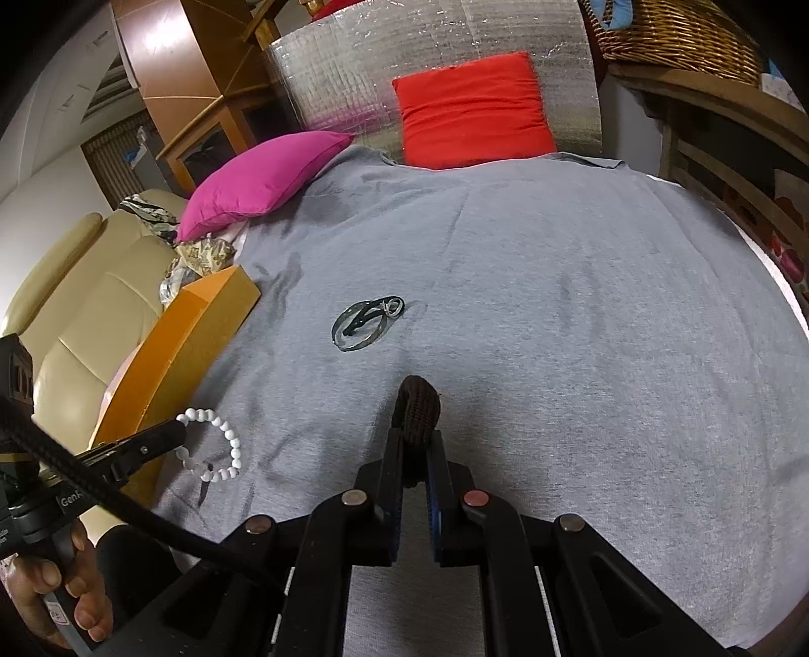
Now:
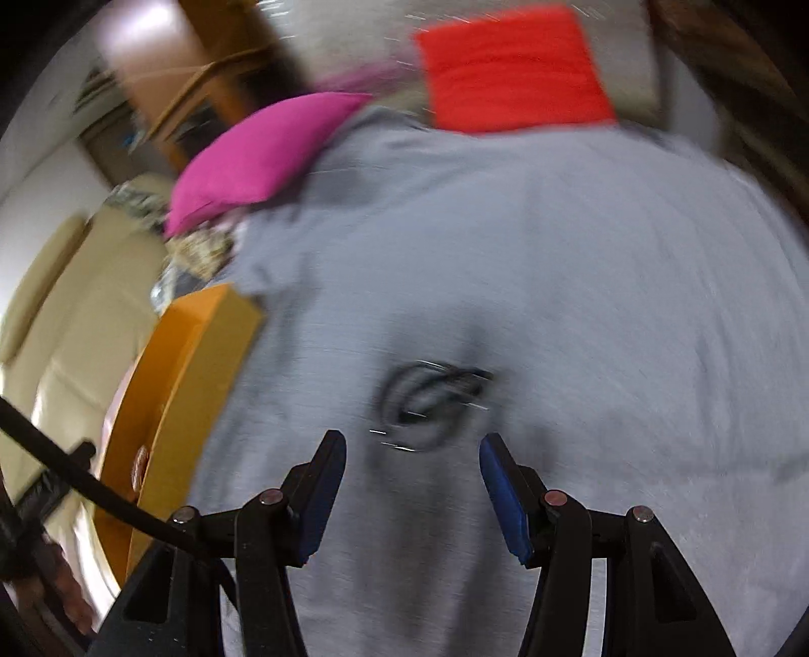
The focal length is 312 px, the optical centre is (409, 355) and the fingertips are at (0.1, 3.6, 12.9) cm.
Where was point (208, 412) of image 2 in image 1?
[212, 352]
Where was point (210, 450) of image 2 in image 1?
[210, 375]
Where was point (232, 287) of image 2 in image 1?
[241, 268]
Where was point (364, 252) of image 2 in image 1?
[335, 251]
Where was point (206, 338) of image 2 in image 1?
[214, 305]
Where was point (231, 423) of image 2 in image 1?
[230, 356]
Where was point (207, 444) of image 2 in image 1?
[209, 372]
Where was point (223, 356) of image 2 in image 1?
[228, 315]
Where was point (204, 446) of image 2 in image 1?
[206, 373]
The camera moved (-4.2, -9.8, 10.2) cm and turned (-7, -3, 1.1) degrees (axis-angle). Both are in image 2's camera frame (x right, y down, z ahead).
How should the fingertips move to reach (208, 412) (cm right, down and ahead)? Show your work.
Same point in image 1: (212, 352)
Lens distortion: too large to triangulate
Depth ≈ 25.5 cm
Right of the camera ≈ -19.7 cm
Down from the camera ≈ 5.5 cm
Offset = (right, down, depth) - fingertips = (-19.7, 5.5, 25.5) - (0.1, 3.6, 12.9) = (-19.8, 1.9, 12.6) cm
Between the fingers? no
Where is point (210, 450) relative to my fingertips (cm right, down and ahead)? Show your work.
Same point in image 1: (210, 375)
Lens distortion: too large to triangulate
Depth ≈ 24.0 cm
Right of the camera ≈ -18.8 cm
Down from the camera ≈ 9.0 cm
Offset = (right, down, depth) - fingertips = (-18.8, 9.0, 24.0) - (0.1, 3.6, 12.9) = (-18.9, 5.4, 11.1) cm
Between the fingers? no
